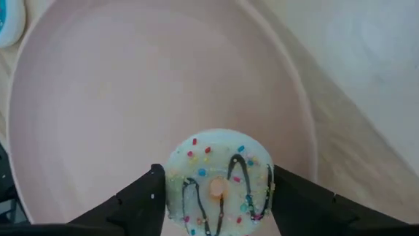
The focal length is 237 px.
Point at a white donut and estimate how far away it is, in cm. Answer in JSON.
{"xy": [178, 197], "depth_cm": 9.6}
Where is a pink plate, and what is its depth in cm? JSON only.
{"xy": [142, 87], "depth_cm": 13.2}
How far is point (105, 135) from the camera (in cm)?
14.5
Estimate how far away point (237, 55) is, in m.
0.107
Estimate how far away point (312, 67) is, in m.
0.105
